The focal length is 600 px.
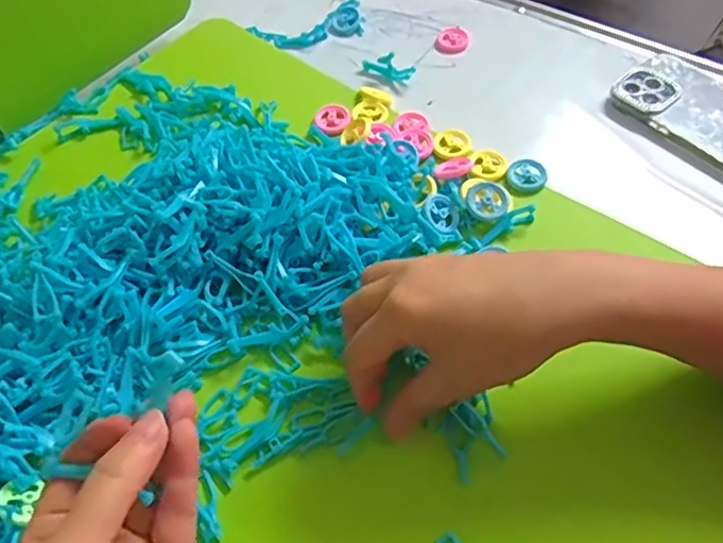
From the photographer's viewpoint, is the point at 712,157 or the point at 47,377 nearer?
the point at 47,377

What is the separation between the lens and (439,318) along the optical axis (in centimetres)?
28.6

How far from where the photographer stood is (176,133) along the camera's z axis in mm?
485

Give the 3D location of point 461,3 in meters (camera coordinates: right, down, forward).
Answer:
(0.099, -0.266, 0.588)

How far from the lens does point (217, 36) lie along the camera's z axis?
1.815ft

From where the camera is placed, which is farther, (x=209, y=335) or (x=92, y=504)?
(x=209, y=335)

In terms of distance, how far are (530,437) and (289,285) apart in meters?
0.173

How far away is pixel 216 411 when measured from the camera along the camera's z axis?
365 millimetres

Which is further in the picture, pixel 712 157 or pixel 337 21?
pixel 337 21

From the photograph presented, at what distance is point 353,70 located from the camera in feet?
1.780

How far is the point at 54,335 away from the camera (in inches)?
14.37

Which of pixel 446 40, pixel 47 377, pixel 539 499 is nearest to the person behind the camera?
pixel 539 499

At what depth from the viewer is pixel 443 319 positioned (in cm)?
28.5

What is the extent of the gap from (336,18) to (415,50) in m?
0.089

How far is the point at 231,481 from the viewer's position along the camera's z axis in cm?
33.5

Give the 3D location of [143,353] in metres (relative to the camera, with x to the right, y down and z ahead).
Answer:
(-0.131, 0.049, 0.365)

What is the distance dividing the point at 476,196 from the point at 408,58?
0.649ft

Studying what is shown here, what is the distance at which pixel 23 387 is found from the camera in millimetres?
351

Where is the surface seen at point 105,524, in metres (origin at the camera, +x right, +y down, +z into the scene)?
(-0.095, 0.093, 0.224)

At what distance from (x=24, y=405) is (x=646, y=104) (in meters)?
0.492

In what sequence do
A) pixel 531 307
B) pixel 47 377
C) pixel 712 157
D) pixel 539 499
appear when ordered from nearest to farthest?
pixel 531 307 < pixel 539 499 < pixel 47 377 < pixel 712 157

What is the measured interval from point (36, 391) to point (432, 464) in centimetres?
23.2

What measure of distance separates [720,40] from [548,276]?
1371 mm
